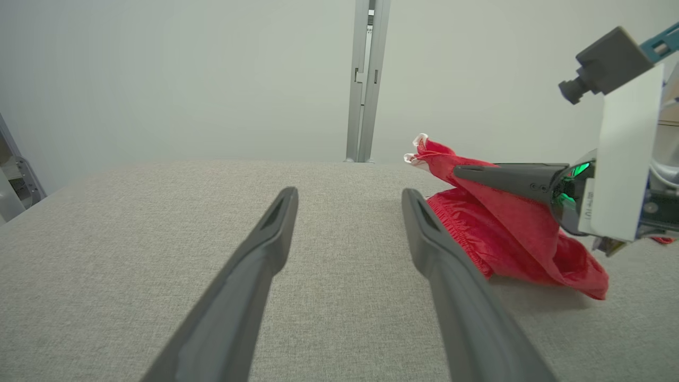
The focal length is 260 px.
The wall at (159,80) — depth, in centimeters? It's about 66.2 centimeters away.
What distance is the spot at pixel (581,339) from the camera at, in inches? 8.2 inches.
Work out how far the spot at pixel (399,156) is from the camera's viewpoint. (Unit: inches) Depth: 31.9 inches.
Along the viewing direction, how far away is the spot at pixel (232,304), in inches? I'd say 2.4 inches.
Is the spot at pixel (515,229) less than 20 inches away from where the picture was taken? yep
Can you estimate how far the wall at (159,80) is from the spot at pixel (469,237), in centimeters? I'd say 79.2 centimeters.
